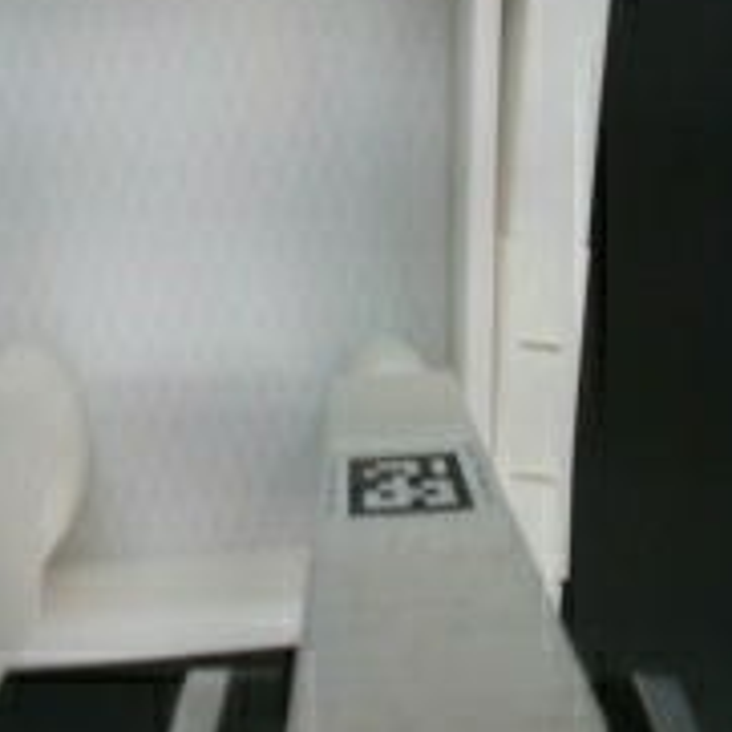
At what distance from the camera does the point at <321, 281> appear? Reply in plain English. Answer: Maybe 18.8 centimeters.
Need depth of the point at <390, 90> from the camera. Reply in plain English. Answer: Looks like 18.3 centimeters.
Estimate how far the point at <224, 107> lies from the point at <729, 717> in the physical scene. Reply in plain English. Answer: Close to 19.7 centimeters.
Who's closer to the camera, the point at <729, 717> or the point at <224, 107>? Reply in plain English. Answer: The point at <224, 107> sits closer.
Let me know the depth of the point at <99, 669>. Reply in plain English. Answer: 19.7 centimeters or so.
What's the depth to the point at <499, 220>? Reply in plain English. Answer: About 16.7 centimeters from the camera.
Depth to the point at <309, 38>, please. Reply in plain English. Answer: 18.1 centimeters, roughly.
